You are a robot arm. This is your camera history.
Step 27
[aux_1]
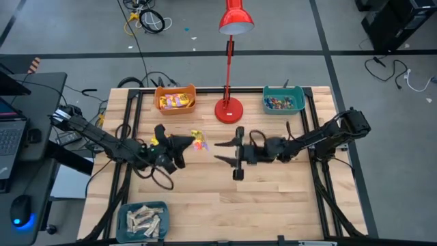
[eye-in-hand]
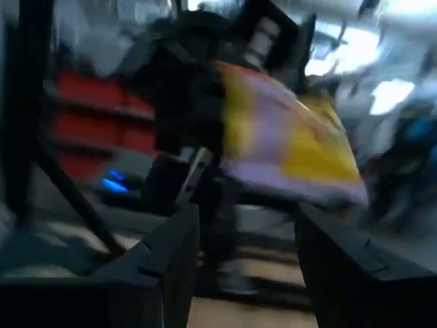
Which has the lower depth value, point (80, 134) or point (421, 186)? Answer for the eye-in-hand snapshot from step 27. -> point (80, 134)
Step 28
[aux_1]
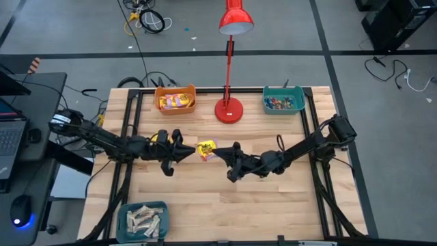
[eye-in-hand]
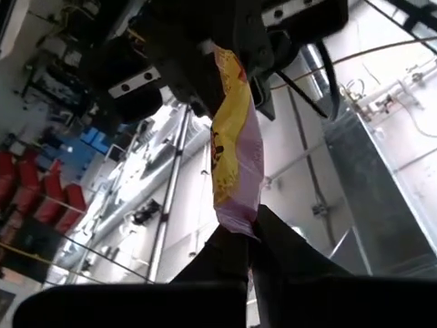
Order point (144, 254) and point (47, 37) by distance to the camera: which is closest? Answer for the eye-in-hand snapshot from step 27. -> point (144, 254)
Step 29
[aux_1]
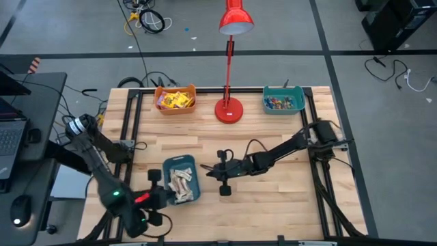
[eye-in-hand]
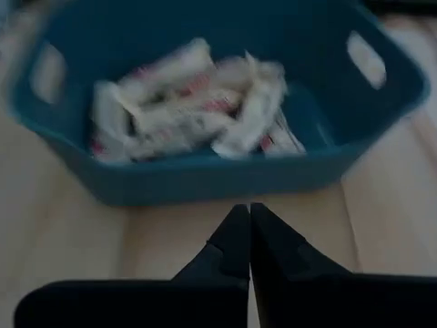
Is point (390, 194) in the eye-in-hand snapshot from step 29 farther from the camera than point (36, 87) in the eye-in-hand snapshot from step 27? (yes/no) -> no
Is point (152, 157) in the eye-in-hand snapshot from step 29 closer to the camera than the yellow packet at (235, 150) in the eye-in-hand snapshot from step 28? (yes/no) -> no
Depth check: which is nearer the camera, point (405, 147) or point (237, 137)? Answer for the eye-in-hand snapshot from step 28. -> point (237, 137)
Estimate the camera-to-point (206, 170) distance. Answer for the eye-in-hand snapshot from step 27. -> 0.241 meters
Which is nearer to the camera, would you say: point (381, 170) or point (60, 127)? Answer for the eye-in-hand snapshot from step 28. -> point (381, 170)
